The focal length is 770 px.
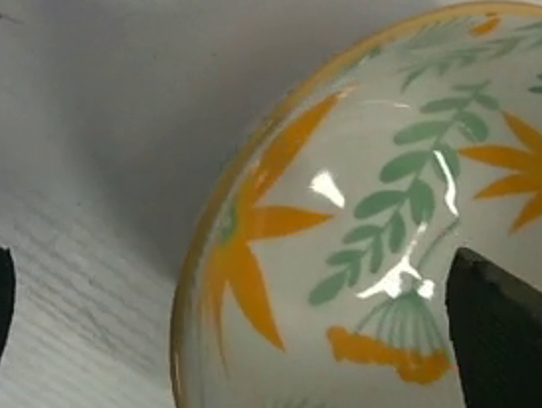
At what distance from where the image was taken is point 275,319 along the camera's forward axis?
0.620ft

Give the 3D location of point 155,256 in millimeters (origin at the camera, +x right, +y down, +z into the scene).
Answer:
(-28, 13, 189)

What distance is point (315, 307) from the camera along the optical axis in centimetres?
19.3

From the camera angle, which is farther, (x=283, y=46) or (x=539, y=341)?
(x=283, y=46)

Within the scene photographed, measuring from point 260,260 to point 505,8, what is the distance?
81mm

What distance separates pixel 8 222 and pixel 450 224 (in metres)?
0.106

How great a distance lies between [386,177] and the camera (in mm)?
190

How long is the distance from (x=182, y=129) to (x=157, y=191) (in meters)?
0.016

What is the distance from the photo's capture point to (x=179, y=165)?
0.183 metres

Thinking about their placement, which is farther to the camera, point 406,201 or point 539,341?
point 406,201

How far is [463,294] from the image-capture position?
14.0 centimetres

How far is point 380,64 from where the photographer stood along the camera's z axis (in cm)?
17.1

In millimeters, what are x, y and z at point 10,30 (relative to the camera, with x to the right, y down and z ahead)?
(-54, -36, 159)

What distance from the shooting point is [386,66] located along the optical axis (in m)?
0.172

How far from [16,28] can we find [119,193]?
4.4cm

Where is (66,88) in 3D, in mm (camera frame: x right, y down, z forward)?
(-45, -25, 167)

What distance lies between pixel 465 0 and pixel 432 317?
0.083 m

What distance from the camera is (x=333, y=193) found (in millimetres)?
188

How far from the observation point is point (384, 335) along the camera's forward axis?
19.6cm

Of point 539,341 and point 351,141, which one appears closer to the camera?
point 539,341

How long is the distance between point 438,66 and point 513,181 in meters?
0.035
